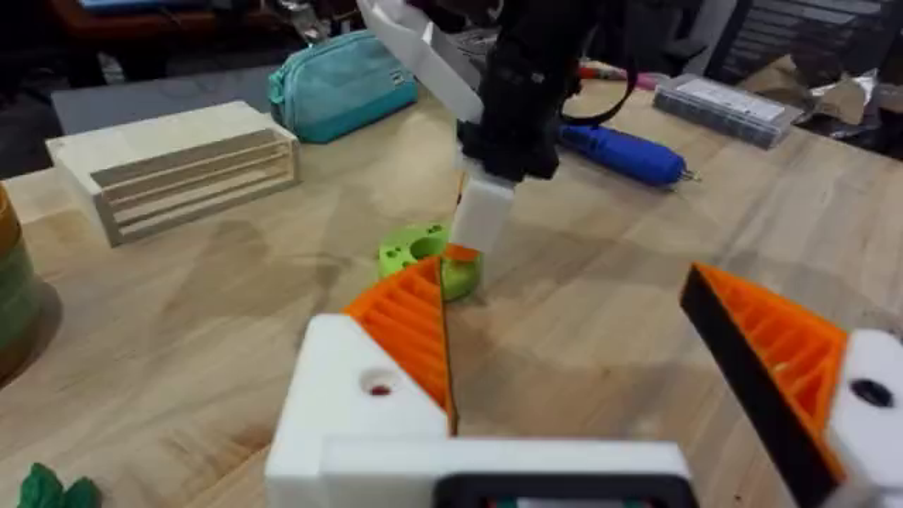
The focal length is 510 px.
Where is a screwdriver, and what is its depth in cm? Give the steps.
Position in the image: (628, 154)
Endpoints: (621, 172), (634, 137)
Apparent size = √((634 - 621)² + (172 - 137)²) = 37 px
Actual size ≈ 4.4 cm
Distance from the camera = focal length × actual size / apparent size = 510 × 4.4 / 37 = 60.6 cm
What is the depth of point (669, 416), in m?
0.352
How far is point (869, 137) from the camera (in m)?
1.304
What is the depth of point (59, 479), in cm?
27.5
